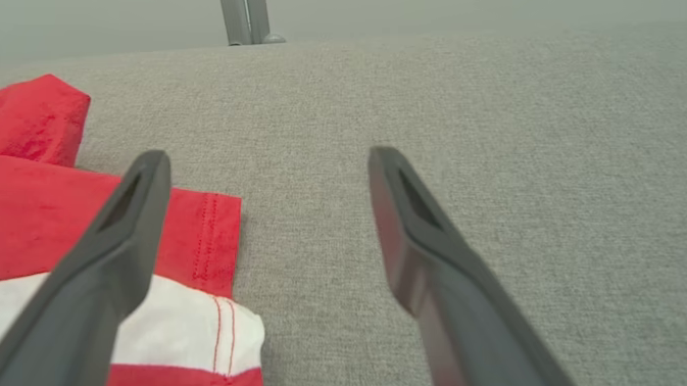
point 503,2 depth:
757mm
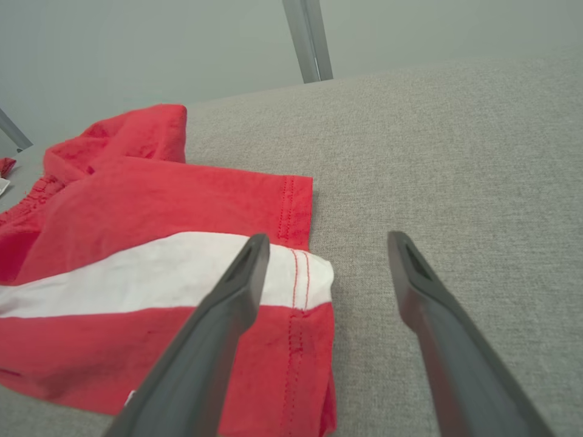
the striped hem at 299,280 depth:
135mm
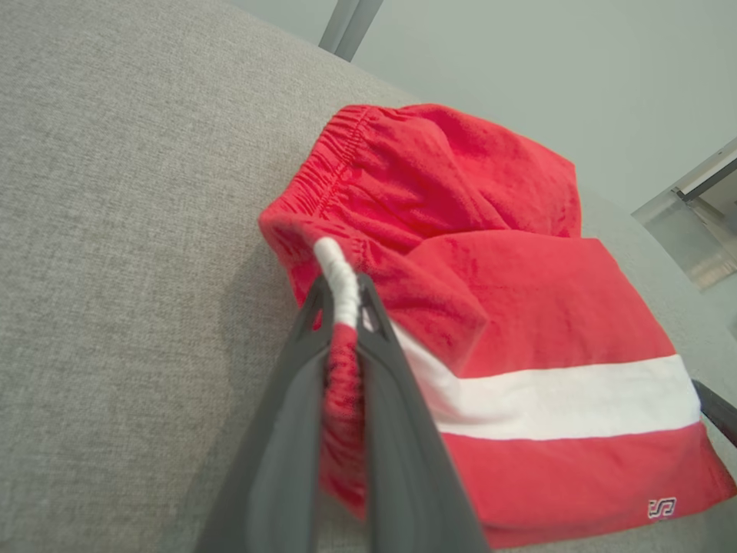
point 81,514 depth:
88mm
